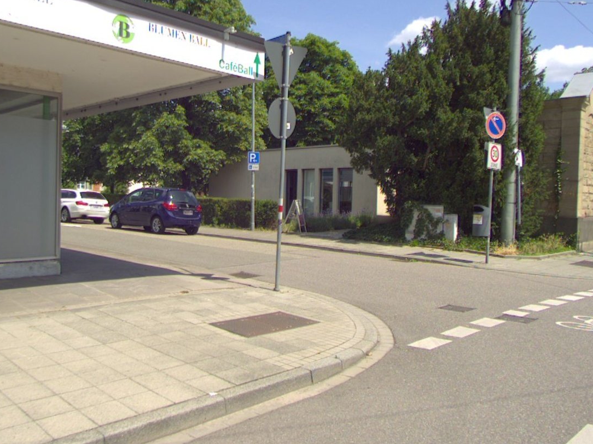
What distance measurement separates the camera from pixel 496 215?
16638mm

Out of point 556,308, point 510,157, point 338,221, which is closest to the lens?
point 556,308

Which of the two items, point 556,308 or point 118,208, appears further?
point 118,208

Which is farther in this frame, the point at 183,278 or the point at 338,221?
the point at 338,221

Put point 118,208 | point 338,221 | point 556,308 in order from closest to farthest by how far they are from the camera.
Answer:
point 556,308 → point 118,208 → point 338,221

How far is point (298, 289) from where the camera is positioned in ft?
27.2

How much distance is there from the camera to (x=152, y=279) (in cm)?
793

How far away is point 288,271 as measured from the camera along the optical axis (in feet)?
33.4

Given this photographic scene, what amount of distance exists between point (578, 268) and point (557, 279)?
9.37 feet

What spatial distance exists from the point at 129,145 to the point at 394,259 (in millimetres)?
16843

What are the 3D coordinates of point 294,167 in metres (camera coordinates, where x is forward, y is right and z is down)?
(25.78, -0.17, -2.46)

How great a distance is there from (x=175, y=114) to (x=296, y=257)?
15632mm

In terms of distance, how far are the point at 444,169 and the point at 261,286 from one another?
35.5 ft

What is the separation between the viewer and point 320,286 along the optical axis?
28.9 ft

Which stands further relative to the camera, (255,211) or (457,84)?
(255,211)

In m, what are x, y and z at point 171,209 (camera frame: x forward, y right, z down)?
(17.83, -4.21, -0.40)

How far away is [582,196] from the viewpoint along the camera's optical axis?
57.6 ft

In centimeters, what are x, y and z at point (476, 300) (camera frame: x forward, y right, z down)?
(816, 246, 106)

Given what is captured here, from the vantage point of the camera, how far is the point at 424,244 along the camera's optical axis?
52.1 ft

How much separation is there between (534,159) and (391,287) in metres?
9.74

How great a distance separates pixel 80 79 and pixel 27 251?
2.95m

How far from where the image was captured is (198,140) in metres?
26.3

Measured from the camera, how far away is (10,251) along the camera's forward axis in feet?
24.1
